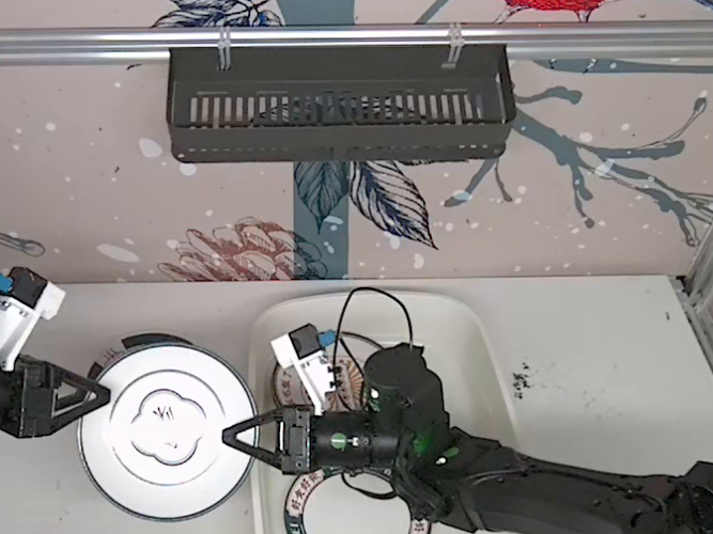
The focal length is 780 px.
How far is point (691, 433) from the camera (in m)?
1.065
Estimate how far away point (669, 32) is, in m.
0.932
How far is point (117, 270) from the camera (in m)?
1.254
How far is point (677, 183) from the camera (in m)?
1.138
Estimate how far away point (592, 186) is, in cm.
114.8
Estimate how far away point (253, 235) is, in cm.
121.1
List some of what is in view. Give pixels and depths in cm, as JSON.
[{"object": "black hanging wire basket", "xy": [223, 109], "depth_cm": 95.5}]
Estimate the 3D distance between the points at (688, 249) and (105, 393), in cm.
96.0
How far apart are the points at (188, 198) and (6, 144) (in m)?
0.261
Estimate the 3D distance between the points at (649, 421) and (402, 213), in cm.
46.3
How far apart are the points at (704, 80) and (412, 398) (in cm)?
66.2
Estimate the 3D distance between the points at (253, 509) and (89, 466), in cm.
21.0
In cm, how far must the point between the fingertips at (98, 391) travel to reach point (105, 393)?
2.1
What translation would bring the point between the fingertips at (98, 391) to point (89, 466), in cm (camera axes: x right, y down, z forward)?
-0.9, 7.4, -0.2
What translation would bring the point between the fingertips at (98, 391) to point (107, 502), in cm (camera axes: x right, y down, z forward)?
0.9, 11.0, -0.2
